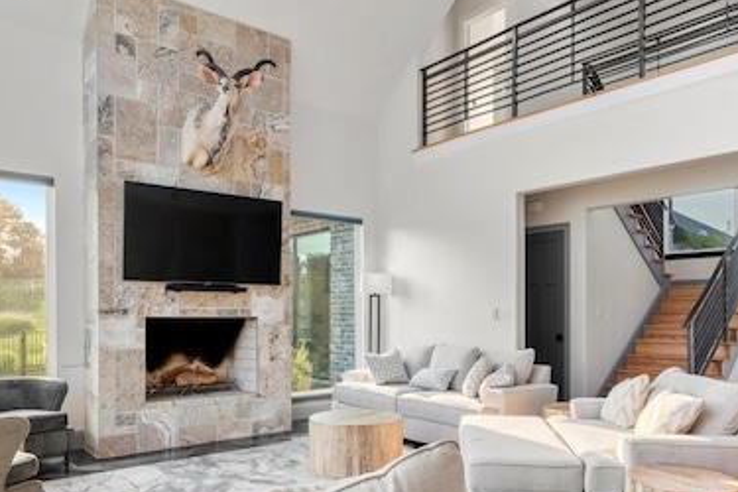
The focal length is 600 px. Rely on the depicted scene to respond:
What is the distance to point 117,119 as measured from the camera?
544 centimetres

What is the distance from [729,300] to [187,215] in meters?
6.31

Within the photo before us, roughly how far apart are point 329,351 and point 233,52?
11.6 ft

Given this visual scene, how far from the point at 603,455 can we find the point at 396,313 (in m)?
4.61

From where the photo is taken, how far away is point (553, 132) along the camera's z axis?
5793 mm

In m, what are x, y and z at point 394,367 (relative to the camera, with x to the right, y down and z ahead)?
(0.29, 1.33, 6.36)

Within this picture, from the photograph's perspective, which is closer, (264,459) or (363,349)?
(264,459)

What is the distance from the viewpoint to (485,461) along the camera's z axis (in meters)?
3.05

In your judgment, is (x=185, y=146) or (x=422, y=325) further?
(x=422, y=325)

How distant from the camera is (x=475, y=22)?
8315mm

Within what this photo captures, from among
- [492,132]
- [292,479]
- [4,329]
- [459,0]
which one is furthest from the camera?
[459,0]

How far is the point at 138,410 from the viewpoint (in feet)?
17.2

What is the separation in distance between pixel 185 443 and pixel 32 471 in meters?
2.44

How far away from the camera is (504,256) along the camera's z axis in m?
6.30

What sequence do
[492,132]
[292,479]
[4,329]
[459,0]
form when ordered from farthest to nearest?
[459,0]
[492,132]
[4,329]
[292,479]

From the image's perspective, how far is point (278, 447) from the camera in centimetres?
534

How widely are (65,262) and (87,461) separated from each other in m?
1.79

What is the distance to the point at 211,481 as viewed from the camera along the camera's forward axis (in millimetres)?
4269

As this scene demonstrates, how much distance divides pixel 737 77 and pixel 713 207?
5.75 meters

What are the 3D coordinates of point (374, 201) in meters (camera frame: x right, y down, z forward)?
(0.10, -0.55, 7.90)

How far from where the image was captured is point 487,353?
19.3 feet

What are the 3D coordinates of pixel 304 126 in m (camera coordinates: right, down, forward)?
(-0.75, -1.37, 7.32)

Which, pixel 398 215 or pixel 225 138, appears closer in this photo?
pixel 225 138
